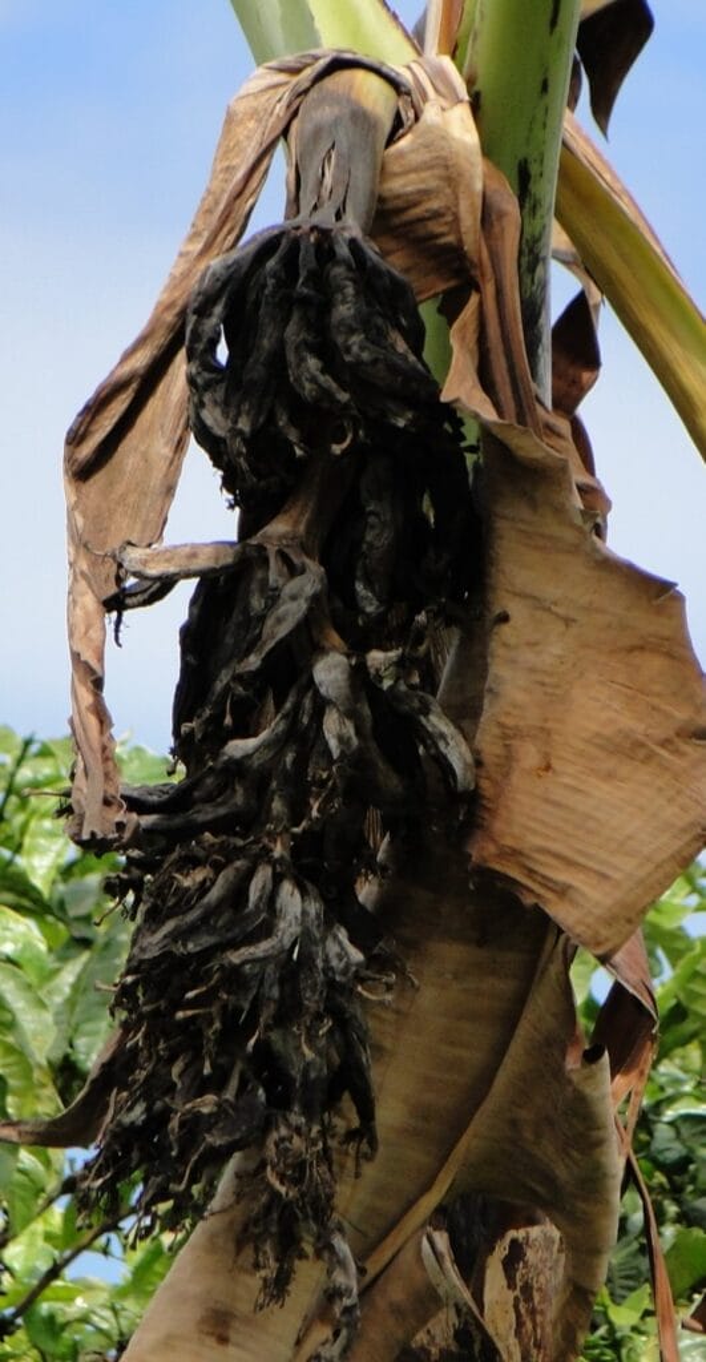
Q: I'm curious how long the papery brown leaf at [153, 418] is. I need it in feet. A rough figure will do.
A: around 2 ft
Q: Checking: how far is the papery brown leaf at [153, 418] from my camera right now? I need it in feet. A rough figure will do.
A: around 8 ft
